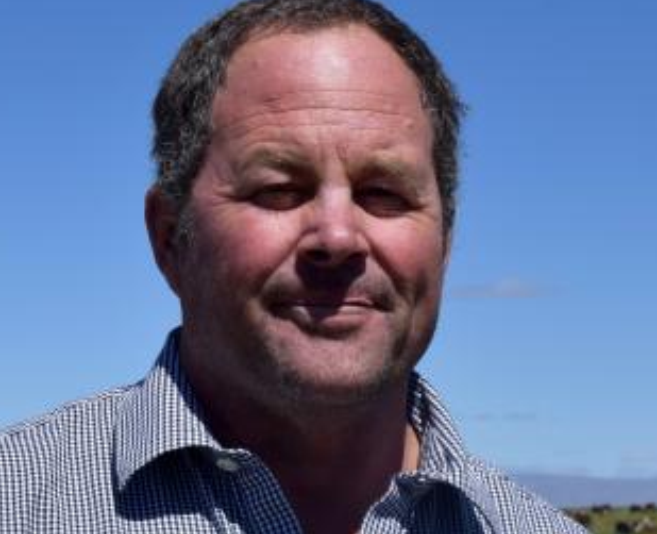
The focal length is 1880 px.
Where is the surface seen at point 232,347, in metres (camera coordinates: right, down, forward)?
(-0.15, 0.13, 2.99)

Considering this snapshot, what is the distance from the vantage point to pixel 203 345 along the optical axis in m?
3.07

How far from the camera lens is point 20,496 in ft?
9.79

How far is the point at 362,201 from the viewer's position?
9.95 feet

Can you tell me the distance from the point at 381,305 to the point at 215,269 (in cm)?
27

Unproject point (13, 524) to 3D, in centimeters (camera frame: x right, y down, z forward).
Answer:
(-50, 41, 295)

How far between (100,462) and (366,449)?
44 cm

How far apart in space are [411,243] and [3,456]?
747mm

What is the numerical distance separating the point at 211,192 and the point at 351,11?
41cm

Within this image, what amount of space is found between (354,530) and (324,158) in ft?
2.04

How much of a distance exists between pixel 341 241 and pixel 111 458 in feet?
1.76

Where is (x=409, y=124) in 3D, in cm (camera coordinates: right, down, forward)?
(13, -23, 309)

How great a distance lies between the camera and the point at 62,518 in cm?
297

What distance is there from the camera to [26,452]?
3.06 meters

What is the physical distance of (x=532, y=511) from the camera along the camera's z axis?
3.38m

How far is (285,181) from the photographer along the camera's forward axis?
2.99 meters

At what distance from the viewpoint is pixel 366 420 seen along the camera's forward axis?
10.1 ft

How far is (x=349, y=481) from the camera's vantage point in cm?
312
